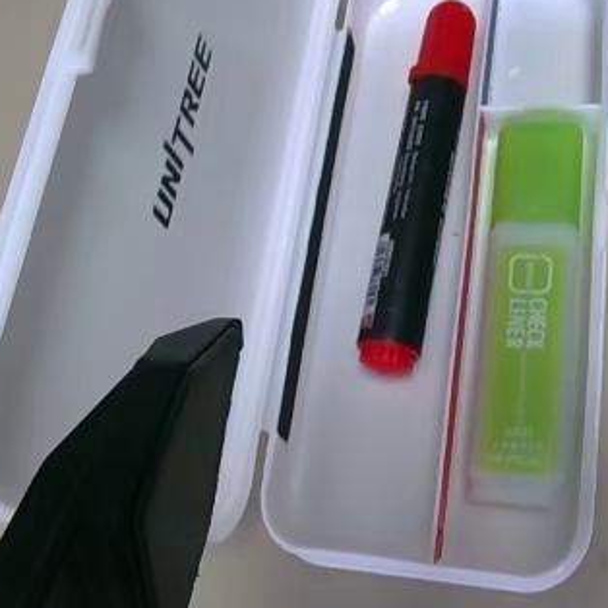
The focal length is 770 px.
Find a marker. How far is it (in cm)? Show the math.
Position in the image: (411, 186)
Edge pixels: (392, 183), (447, 194)
Apparent size = √((447 − 392)² + (194 − 183)²) = 56 px
Real size ≈ 1.7 cm
Distance from the camera = focal length × real size / apparent size = 770 × 1.7 / 56 = 23.4 cm
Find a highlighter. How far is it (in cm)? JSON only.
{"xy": [529, 312], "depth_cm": 20.9}
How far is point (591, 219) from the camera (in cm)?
22.0
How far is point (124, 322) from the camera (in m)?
0.177
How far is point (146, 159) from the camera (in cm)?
18.4
